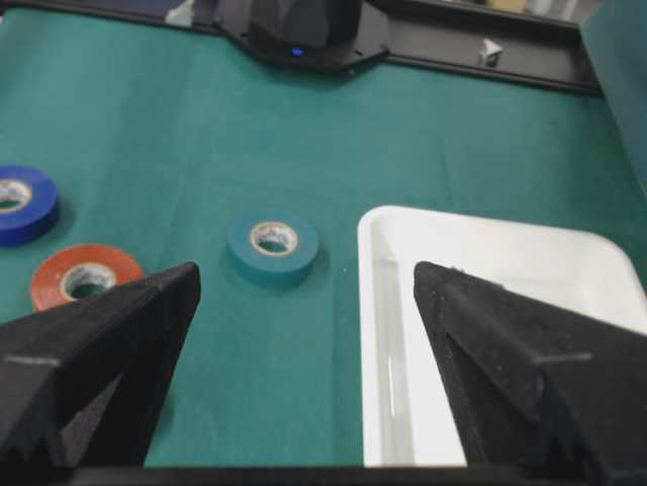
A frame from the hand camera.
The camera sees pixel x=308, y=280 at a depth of 49.9 cm.
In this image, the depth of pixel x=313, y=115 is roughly 65.5 cm.
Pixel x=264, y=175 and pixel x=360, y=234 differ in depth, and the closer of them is pixel x=360, y=234.
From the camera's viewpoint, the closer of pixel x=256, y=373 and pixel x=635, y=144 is pixel x=256, y=373.
